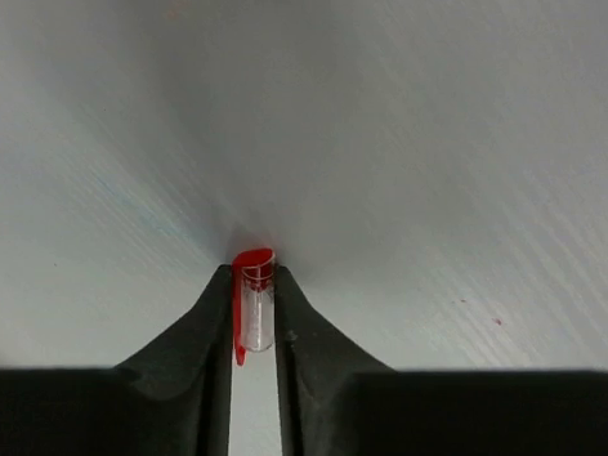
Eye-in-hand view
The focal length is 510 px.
### distance camera the point at x=295, y=103
No need to be exact. Write numbers in words.
five inches

### What is the distance between the point at x=295, y=103 and the point at x=206, y=148, measured point to point? No need to be exact. Write numbers in words.
one inch

### which is deeper the point at x=205, y=200 or the point at x=604, y=49
the point at x=205, y=200

### how far the point at x=463, y=153 from the point at x=345, y=184
No need to be exact. Write numbers in words.
one inch

### Guess how far the point at x=45, y=130 is from the lens. No need to be exact. Write numbers in words.
five inches

### What's the distance from my viewpoint to the point at x=463, y=153? No need to be exact. Write numbers in words.
five inches

### Tell me the distance between the camera and the point at x=345, y=184. No need to be exact. Write numbers in words.
five inches

